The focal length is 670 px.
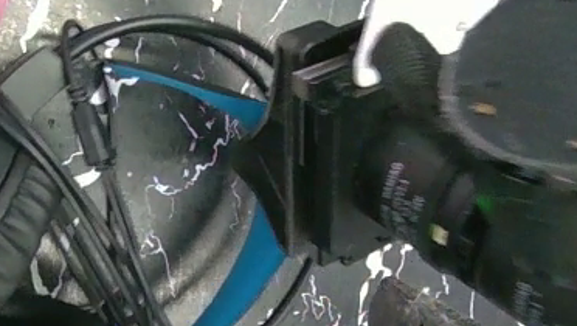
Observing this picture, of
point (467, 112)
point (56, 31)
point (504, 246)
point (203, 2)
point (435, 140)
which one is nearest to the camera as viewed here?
point (467, 112)

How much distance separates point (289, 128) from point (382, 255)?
8.28 inches

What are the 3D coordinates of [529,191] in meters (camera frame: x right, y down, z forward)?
(0.053, 0.007, 0.161)

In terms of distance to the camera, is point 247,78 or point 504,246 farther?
point 247,78

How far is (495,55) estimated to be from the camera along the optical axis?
15.4cm

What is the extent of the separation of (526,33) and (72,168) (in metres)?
0.241

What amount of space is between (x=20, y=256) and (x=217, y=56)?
17.1 centimetres

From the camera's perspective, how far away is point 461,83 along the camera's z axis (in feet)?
0.505

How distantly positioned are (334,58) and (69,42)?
0.409 ft

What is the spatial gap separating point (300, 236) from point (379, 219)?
3.7 cm

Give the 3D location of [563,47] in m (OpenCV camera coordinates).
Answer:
(0.055, -0.023, 0.148)

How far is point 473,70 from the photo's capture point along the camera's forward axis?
154mm

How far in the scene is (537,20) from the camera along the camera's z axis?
15.4 cm

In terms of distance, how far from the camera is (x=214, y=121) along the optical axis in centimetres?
36.8

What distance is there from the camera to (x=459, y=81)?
15.4 cm

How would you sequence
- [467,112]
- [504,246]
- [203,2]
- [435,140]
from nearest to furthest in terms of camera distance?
[467,112] → [504,246] → [435,140] → [203,2]

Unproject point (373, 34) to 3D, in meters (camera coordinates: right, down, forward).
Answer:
(0.026, -0.041, 0.229)

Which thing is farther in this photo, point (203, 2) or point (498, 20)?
point (203, 2)

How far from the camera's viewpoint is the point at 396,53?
0.229 metres

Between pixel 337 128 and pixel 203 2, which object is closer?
pixel 337 128

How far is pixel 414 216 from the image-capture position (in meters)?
0.230

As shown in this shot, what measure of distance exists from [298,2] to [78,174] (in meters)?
0.156

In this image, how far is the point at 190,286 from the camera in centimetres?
37.2
